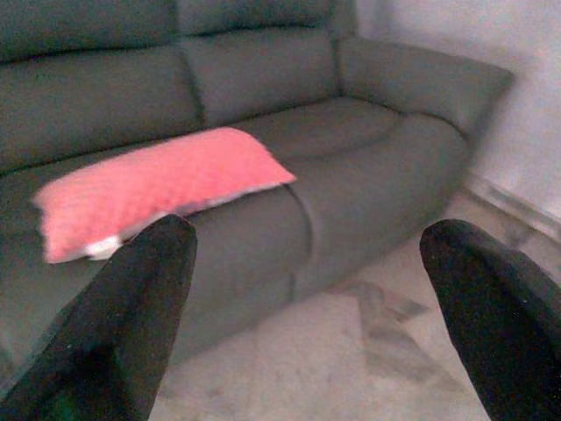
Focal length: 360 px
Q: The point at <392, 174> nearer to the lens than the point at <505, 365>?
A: No.
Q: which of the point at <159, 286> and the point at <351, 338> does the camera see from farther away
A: point at <351, 338>
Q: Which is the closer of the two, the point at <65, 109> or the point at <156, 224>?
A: point at <156, 224>
